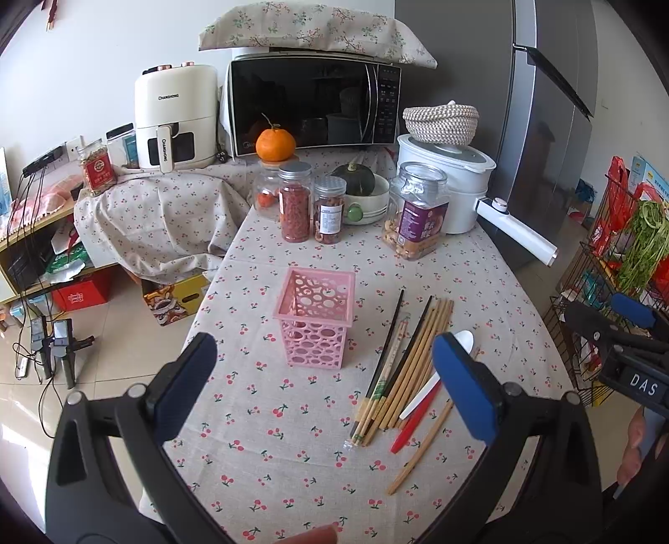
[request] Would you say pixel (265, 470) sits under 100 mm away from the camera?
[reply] No
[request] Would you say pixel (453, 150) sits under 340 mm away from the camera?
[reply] No
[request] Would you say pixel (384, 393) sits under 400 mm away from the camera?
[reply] Yes
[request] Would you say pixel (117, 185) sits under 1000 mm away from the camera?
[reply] Yes
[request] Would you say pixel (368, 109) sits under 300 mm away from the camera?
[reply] No
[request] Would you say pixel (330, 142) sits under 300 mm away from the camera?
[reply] No
